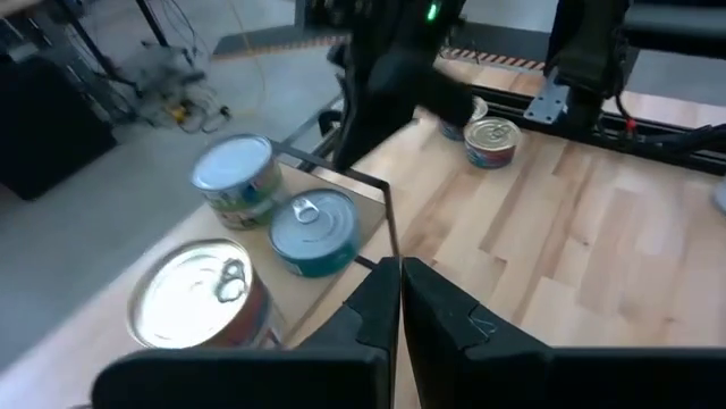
1. Before I do anything, I need to know how wide the teal tin at (315, 231) is.
A. 17.7 cm
B. 8.4 cm
B
2. Which is closest to the camera between the golden-lidded tin at (200, 298) and the teal tin at (315, 231)?
A. the golden-lidded tin
B. the teal tin
A
